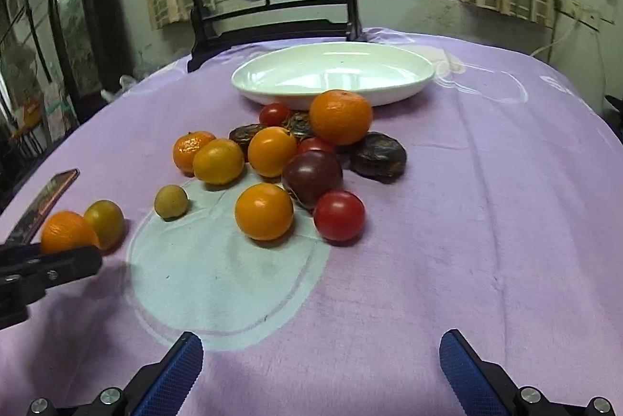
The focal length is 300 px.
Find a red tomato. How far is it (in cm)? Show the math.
Pixel: (338, 214)
Edge pixels: (313, 216), (364, 216)
Apparent span = 364 - 313 = 51 px
Real span: about 3.0 cm
Distance from the camera = focal length * real span / apparent span = 300 * 3.0 / 51 = 17.6 cm
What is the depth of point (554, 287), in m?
0.138
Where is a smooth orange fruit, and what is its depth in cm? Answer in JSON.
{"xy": [263, 210], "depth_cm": 16.5}
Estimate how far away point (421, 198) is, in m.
0.197
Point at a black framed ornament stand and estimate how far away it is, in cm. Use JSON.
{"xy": [207, 43], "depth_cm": 51.4}
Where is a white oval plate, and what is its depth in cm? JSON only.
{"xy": [386, 74], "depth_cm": 34.4}
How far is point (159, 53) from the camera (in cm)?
113.5
